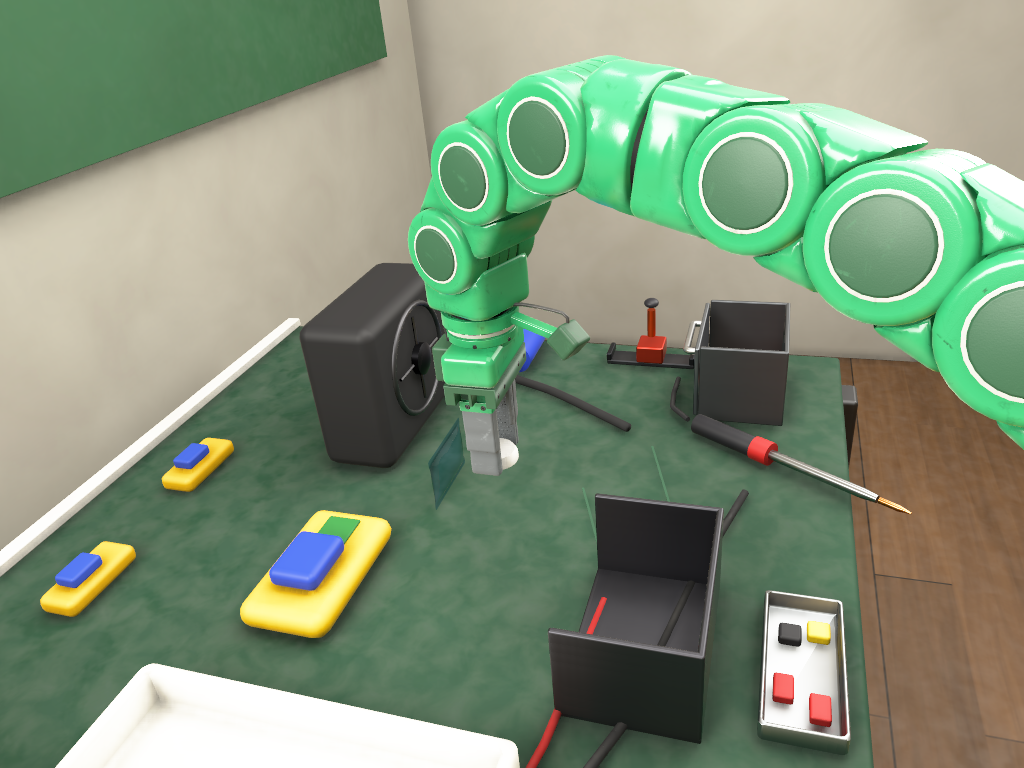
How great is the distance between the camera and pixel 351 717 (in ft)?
2.775

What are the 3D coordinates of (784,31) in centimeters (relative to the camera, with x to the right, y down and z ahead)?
(87.5, -113.2, 257.6)

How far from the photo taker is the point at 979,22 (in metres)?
2.412

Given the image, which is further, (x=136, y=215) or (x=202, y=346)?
(x=202, y=346)

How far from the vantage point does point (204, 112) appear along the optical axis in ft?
5.885

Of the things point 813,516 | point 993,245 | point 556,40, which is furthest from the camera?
point 556,40

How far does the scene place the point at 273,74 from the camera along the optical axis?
79.70 inches

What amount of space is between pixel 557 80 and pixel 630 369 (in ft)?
3.574

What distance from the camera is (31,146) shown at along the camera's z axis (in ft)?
4.550

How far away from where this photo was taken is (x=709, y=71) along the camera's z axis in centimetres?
270.0

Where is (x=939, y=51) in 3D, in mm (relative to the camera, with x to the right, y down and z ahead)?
(1321, -1027, 2478)

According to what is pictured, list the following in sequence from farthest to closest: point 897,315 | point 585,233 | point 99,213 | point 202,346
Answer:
point 585,233 → point 202,346 → point 99,213 → point 897,315

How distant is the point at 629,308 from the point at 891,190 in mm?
2841

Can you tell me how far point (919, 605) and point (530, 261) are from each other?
1891 millimetres

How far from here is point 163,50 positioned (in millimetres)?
1663

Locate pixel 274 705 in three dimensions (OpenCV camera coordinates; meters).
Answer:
(-0.259, 0.351, 0.876)

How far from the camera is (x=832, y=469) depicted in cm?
123.6

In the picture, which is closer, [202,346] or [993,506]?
[202,346]

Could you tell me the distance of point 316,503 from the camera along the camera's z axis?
4.184ft

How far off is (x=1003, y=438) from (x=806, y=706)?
81.12 inches

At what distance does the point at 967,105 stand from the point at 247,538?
251.5cm

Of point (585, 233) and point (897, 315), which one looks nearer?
point (897, 315)

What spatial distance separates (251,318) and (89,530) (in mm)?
905
